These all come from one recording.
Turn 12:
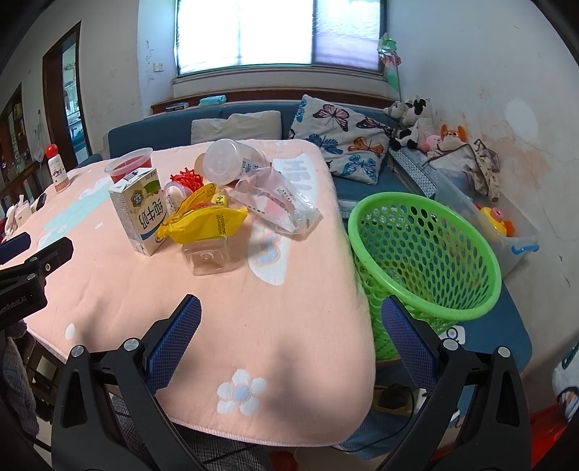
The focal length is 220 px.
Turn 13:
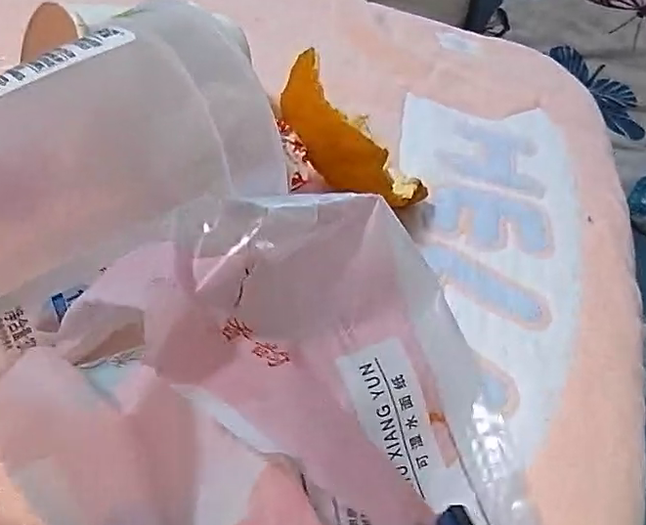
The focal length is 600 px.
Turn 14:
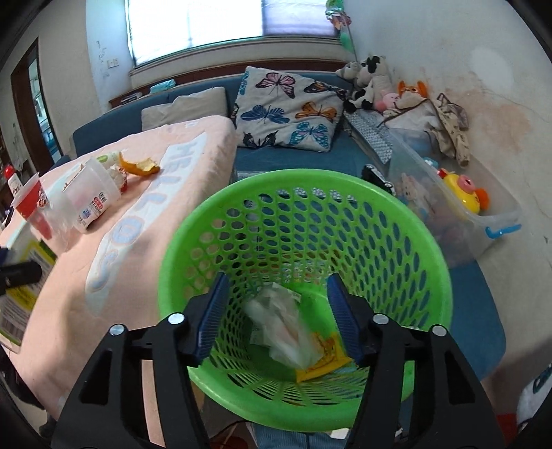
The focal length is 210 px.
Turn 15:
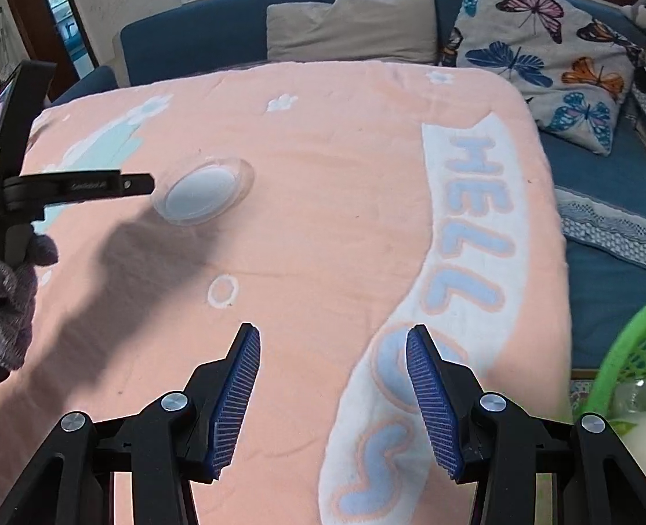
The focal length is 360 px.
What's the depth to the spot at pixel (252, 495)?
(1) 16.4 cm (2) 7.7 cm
1
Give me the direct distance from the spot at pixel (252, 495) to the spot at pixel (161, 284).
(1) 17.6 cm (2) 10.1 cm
1
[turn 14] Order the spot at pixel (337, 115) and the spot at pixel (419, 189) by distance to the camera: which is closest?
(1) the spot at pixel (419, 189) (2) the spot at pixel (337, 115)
1
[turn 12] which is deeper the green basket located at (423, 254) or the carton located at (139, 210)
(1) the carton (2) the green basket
2
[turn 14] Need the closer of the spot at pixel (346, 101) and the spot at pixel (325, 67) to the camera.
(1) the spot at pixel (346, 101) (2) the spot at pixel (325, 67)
1
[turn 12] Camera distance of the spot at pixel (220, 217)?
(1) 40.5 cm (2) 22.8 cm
2
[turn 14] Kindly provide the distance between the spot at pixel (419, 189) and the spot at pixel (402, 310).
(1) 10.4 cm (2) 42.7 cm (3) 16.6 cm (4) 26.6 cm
2
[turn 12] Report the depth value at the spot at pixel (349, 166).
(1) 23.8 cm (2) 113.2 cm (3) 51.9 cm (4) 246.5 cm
2
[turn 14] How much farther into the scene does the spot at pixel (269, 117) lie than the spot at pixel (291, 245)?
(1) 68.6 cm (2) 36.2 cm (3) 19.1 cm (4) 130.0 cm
1
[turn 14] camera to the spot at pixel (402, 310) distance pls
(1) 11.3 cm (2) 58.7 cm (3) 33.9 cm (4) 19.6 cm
4
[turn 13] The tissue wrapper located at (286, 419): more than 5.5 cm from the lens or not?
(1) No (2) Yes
2
